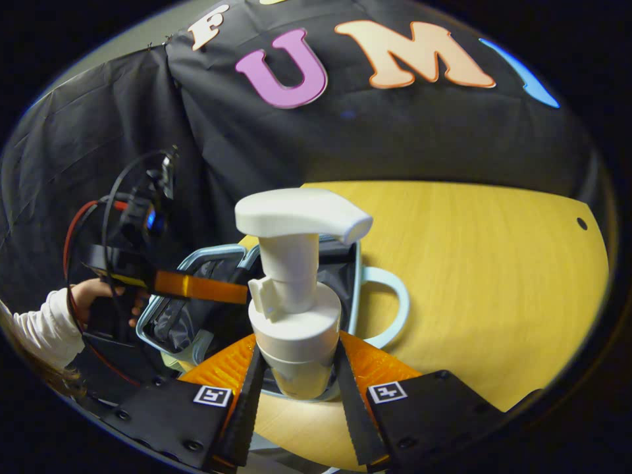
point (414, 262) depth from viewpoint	36.6 centimetres.
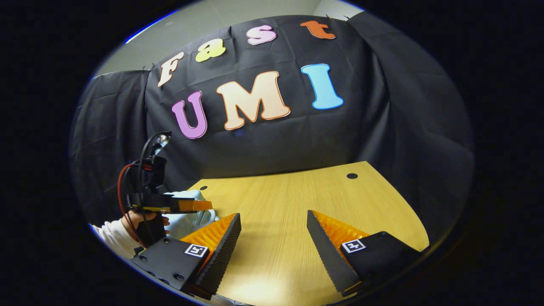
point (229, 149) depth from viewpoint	76.3 centimetres.
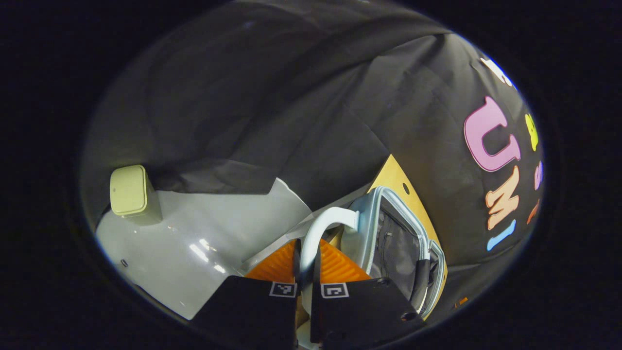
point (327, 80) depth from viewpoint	46.2 centimetres.
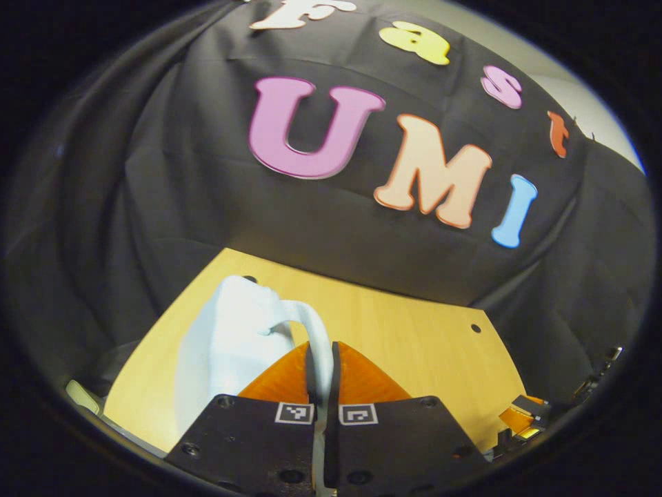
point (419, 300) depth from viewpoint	75.5 centimetres.
